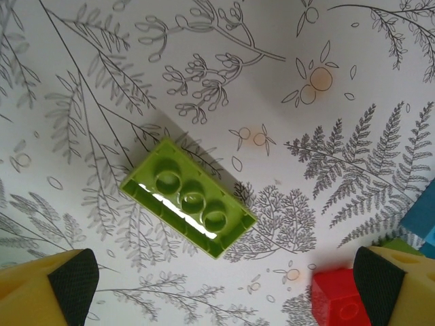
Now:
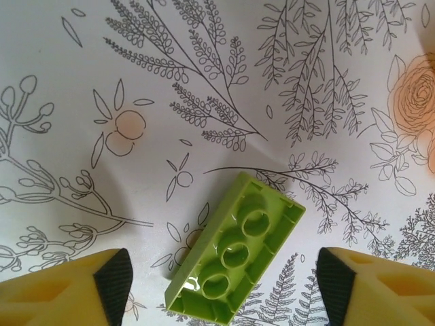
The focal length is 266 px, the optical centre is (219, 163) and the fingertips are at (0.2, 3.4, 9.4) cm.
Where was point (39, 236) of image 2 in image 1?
[201, 63]
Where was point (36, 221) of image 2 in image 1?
[200, 49]
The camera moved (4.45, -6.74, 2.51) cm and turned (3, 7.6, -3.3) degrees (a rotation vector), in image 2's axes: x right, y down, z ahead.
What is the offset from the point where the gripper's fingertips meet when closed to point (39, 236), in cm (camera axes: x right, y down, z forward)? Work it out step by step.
Same point in image 1: (201, 63)
Lens distortion: small
Corrected for the turn = (201, 63) rotated by (-3, -7.6, 3.3) degrees = (171, 75)
Shift in y = 75 - 236 = -161 px
Pixels from centre = 75 - 163 = -88 px
Depth = (focal length * move down - pixels from centre * move ahead) / shift = (266 * (-6.74) - (-88) * 2.51) / (-161) = (-1792.84 - (-220.88)) / (-161) = -1571.96 / (-161) = 9.8 cm
Right of the camera = (x - centre x) * depth / focal length = (39 - 219) * 9.8 / 266 = -6.6 cm
Down from the camera = (y - centre y) * depth / focal length = (236 - 163) * 9.8 / 266 = 2.7 cm
From the fingertips = (right, down, depth) - fingertips = (-6.6, 2.7, 9.8) - (0.2, 3.4, 9.4) = (-6.8, -0.7, 0.4) cm
If I closed now, would that point be between the fingertips? no
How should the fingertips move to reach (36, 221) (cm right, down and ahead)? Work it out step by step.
Same point in image 1: (200, 49)
Lens distortion: small
Corrected for the turn = (200, 49) rotated by (-3, -7.6, 3.3) degrees = (171, 62)
Shift in y = 62 - 221 = -159 px
Pixels from centre = 62 - 163 = -101 px
Depth = (focal length * move down - pixels from centre * move ahead) / shift = (266 * (-6.74) - (-101) * 2.51) / (-159) = (-1792.84 - (-253.51)) / (-159) = -1539.33 / (-159) = 9.7 cm
Right of the camera ~ -6.8 cm
Down from the camera ~ 2.2 cm
From the fingertips = (right, down, depth) - fingertips = (-6.8, 2.2, 9.7) - (0.2, 3.4, 9.4) = (-7.0, -1.2, 0.3) cm
If I closed now, would that point be between the fingertips? no
